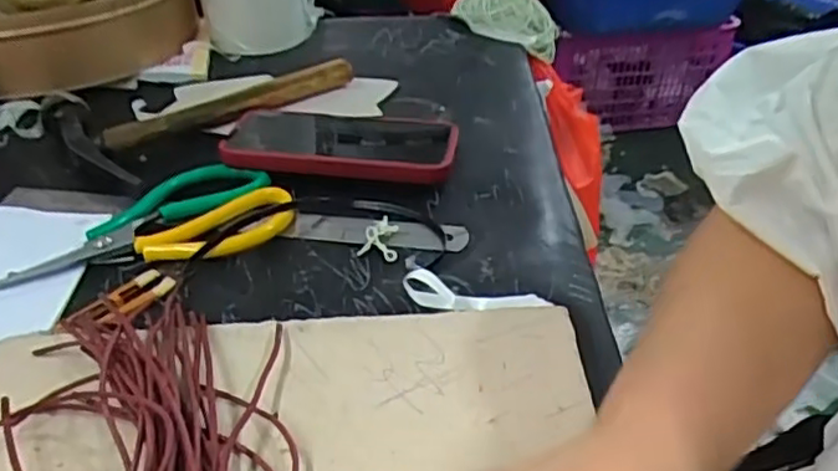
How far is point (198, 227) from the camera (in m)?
0.466
